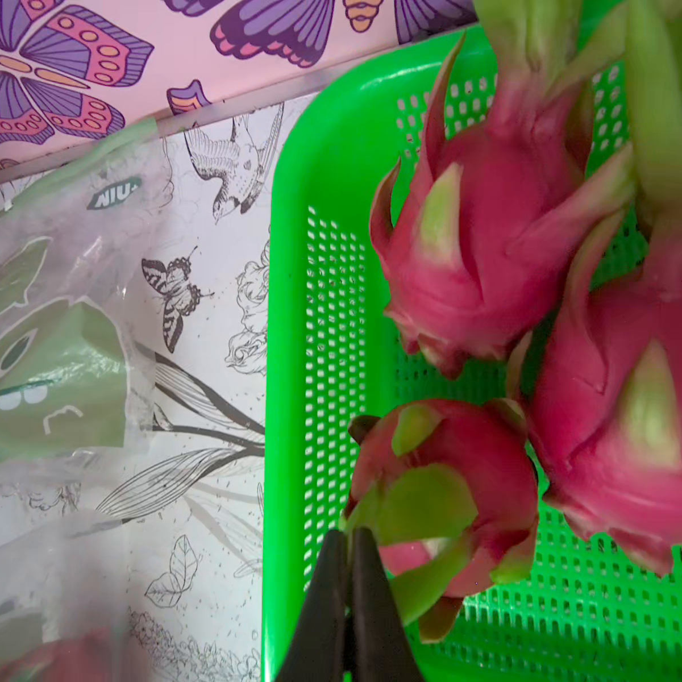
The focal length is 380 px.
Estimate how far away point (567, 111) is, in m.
0.17
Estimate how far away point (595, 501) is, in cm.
16.6
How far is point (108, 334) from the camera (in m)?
0.31
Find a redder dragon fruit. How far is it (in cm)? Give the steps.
Location: (502, 209)
Opposite edges: (422, 141), (589, 227)
Apparent size = sqrt((589 - 422)^2 + (227 - 141)^2) = 188 px
Actual size ≈ 8.3 cm
Depth = focal length * actual size / apparent size = 380 * 8.3 / 188 = 16.8 cm
